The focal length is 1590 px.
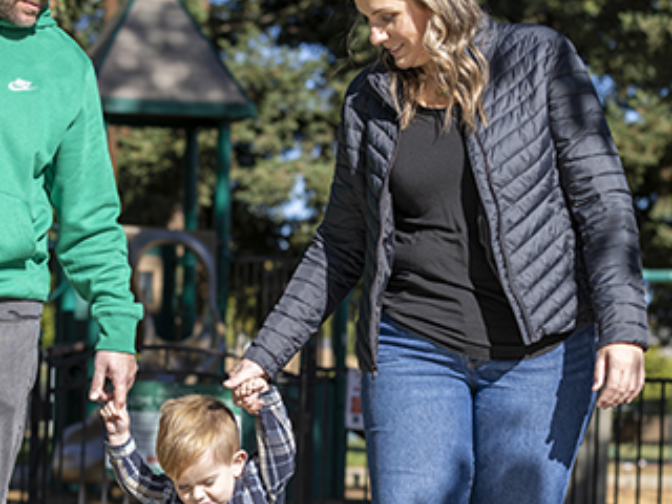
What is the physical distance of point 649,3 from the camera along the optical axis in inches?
704

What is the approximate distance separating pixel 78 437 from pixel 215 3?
13751 mm

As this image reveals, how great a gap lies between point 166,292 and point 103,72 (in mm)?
2140

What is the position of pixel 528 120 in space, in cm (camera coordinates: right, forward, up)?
(42, 352, 29)

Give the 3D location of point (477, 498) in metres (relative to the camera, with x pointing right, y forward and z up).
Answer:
(0.32, 3.58, -0.56)

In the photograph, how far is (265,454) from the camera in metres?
3.85

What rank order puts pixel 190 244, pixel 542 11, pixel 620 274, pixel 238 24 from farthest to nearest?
pixel 238 24, pixel 542 11, pixel 190 244, pixel 620 274

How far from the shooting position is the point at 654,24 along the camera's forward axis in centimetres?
2261

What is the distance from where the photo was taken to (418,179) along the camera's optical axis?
3.54 metres

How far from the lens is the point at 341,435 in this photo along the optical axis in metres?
13.6

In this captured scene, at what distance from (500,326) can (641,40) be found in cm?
1334

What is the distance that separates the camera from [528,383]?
3513 mm

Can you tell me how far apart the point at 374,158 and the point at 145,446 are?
23.7 ft

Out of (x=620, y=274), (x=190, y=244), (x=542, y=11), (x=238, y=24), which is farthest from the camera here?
(x=238, y=24)

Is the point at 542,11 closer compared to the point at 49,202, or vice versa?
the point at 49,202

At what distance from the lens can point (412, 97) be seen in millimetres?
3603

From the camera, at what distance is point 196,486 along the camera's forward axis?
385cm

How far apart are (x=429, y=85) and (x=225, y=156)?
12.2 metres

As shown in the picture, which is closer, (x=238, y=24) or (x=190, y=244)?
(x=190, y=244)

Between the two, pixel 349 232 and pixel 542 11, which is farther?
pixel 542 11

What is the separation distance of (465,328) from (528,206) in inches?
11.9

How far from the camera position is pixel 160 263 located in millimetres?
14995

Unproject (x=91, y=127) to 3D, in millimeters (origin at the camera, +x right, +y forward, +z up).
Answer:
(-581, 3785, 296)
